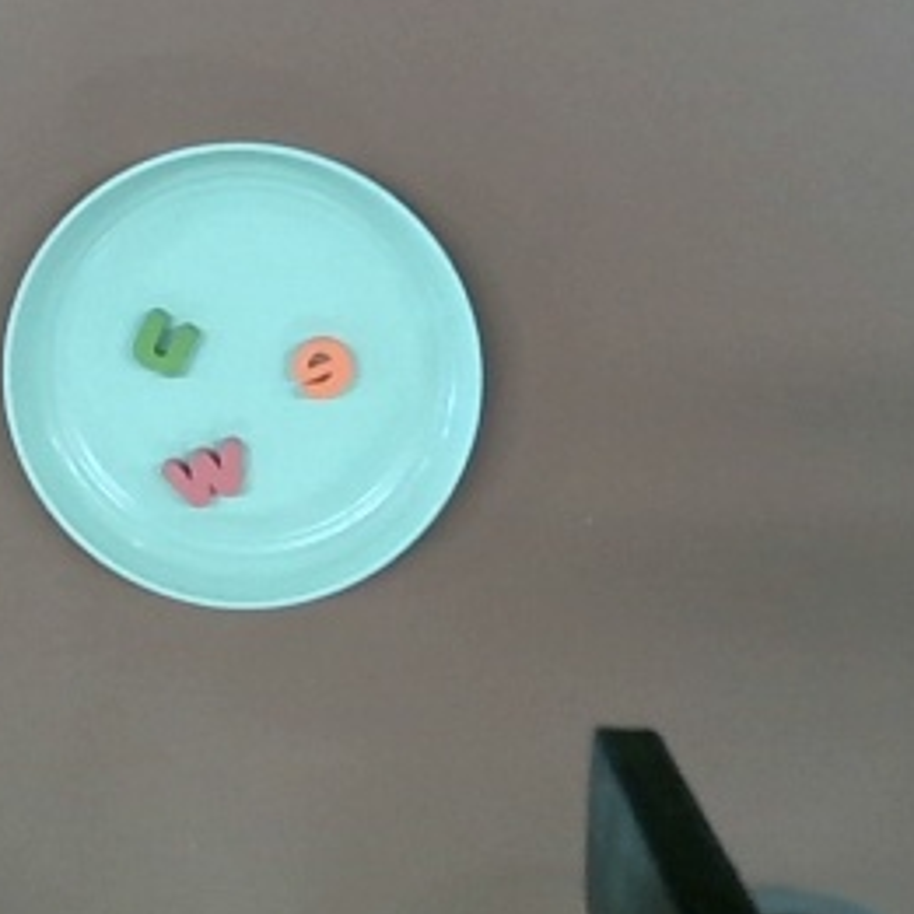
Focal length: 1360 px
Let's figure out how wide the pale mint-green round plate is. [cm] 19.8 centimeters.
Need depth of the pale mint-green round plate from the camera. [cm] 56.8 centimeters.
